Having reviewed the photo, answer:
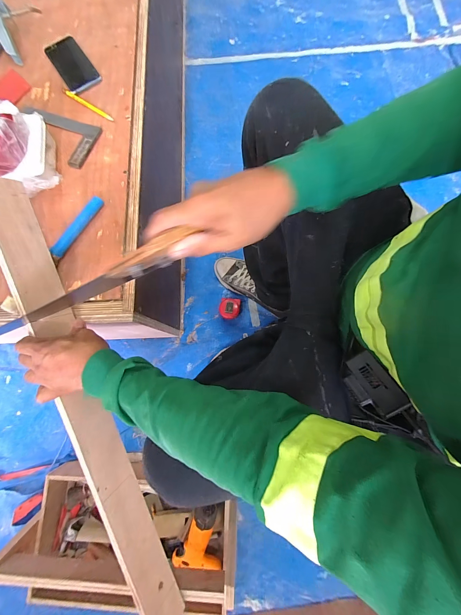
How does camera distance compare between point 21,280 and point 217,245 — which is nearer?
point 217,245

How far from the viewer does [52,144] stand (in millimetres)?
505

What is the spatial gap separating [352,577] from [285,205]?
0.299 meters

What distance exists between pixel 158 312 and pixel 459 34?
1.473 meters

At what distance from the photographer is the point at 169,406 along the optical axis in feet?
0.883

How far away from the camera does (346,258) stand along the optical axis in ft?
1.368

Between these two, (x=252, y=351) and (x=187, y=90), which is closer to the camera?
(x=252, y=351)

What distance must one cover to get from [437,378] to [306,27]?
1413 millimetres

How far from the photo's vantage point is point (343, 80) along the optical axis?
2.973 ft

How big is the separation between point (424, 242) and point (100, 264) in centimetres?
49.1

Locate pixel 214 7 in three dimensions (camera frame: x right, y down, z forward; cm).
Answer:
(-6.8, -124.0, 101.5)

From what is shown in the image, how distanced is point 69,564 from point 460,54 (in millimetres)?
1877

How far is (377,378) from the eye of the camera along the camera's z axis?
29.6 cm

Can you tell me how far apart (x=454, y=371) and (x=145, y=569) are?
1.809 feet

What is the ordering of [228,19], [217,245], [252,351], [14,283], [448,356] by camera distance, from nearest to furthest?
[448,356] < [217,245] < [14,283] < [252,351] < [228,19]

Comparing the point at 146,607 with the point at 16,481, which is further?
the point at 16,481

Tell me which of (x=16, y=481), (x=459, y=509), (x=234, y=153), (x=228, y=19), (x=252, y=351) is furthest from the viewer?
(x=228, y=19)

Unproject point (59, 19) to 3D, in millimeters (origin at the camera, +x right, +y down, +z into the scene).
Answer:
(-410, -690, 589)

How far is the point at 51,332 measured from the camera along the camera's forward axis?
39.3 centimetres

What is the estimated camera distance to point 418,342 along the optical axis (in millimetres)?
232

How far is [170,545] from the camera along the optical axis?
60.0 centimetres

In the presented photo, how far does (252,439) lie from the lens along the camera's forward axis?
23.1 centimetres

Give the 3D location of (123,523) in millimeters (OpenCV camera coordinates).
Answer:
(-176, 356, 404)
